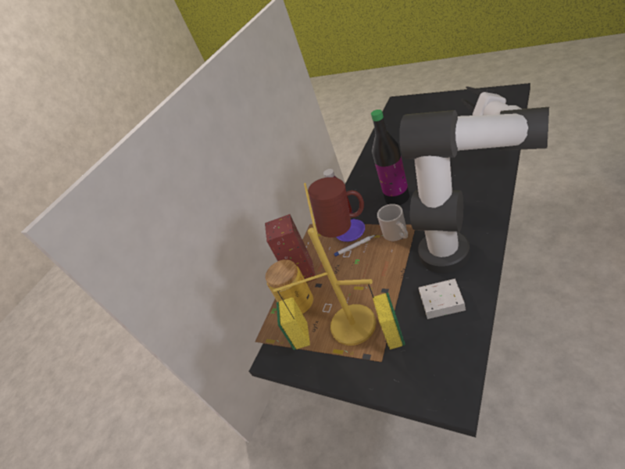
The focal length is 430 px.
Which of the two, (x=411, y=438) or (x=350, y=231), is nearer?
(x=350, y=231)

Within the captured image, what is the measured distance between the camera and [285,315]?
93.3 centimetres

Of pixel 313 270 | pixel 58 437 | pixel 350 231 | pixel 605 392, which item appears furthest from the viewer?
pixel 58 437

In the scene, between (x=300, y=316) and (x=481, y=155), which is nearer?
(x=300, y=316)

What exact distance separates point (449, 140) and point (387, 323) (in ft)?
1.27

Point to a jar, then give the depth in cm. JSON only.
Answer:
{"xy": [287, 276], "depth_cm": 105.3}

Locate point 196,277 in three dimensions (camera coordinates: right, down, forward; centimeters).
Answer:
(-36.8, 13.5, 136.8)

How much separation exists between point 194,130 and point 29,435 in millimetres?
1762

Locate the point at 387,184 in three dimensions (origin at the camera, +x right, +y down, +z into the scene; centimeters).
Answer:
(22.0, -14.7, 125.8)

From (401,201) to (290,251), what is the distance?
1.317 feet

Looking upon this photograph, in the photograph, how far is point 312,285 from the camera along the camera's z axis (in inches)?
46.76

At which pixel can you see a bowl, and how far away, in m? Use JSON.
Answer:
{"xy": [354, 231], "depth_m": 1.281}

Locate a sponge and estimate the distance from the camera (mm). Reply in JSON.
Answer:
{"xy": [291, 325], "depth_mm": 926}

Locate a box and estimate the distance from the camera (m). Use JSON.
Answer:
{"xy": [441, 298], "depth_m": 0.995}

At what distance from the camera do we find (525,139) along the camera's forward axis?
3.288 feet

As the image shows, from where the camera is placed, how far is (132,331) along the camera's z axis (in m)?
1.17

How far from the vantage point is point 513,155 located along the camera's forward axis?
130.5 centimetres

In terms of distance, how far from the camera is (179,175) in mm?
1280

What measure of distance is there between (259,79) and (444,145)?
0.94 meters

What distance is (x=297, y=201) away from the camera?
6.151 feet

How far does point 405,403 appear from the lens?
88.0 centimetres
